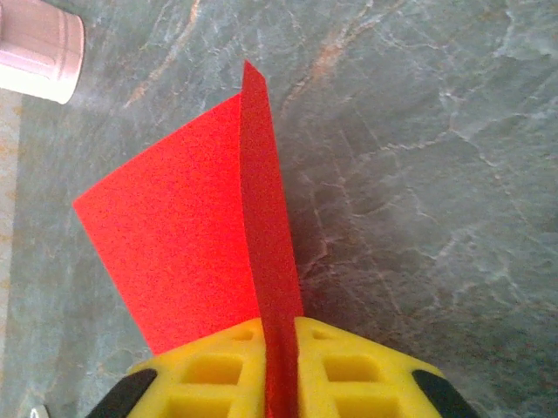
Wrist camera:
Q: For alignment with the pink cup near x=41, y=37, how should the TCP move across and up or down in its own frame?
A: 8.6 inches to the left, then 3.0 inches up.
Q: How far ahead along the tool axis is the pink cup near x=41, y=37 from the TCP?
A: 10.7 inches.
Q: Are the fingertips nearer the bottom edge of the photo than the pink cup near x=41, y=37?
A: Yes.
